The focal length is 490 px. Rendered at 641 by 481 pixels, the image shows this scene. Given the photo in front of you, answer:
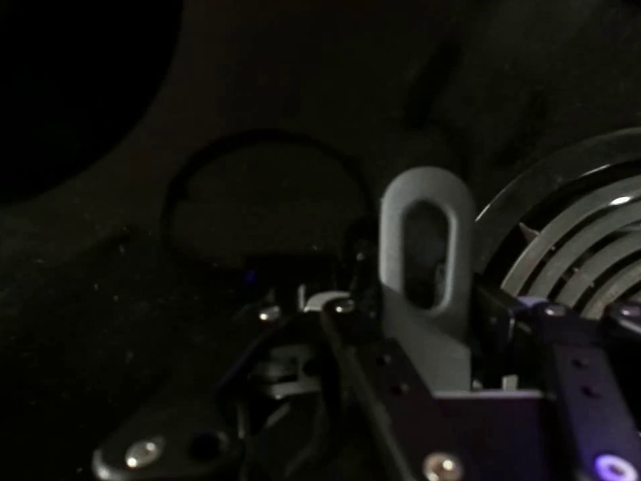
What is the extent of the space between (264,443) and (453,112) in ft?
0.584

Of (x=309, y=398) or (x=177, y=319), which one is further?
(x=177, y=319)

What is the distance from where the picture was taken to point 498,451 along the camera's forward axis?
8.2 cm

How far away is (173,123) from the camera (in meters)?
0.219

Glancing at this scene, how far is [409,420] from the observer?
0.258 feet

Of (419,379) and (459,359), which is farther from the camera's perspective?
(459,359)

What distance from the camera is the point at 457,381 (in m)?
0.131

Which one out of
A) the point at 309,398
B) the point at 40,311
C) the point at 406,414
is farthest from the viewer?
the point at 40,311

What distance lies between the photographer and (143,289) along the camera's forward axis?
0.213 meters

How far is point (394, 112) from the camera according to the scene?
8.85 inches

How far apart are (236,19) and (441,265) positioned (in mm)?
151

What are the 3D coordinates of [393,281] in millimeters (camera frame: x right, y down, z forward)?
(22, 12, 148)

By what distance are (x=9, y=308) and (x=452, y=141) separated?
207 millimetres

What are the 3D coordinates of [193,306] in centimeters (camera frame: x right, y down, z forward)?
(-5.5, 2.9, 21.4)

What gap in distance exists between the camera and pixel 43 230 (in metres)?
0.213

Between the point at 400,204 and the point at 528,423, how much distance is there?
0.080 metres

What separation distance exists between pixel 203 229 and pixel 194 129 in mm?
45

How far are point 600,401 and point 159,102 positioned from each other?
0.202 m

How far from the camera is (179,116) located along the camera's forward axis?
0.720ft

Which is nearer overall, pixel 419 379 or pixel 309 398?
pixel 419 379

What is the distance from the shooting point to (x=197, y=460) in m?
0.082

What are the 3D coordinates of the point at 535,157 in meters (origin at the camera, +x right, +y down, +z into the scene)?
(0.100, -0.038, 0.226)

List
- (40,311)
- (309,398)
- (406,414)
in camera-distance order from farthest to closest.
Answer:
(40,311) > (309,398) > (406,414)
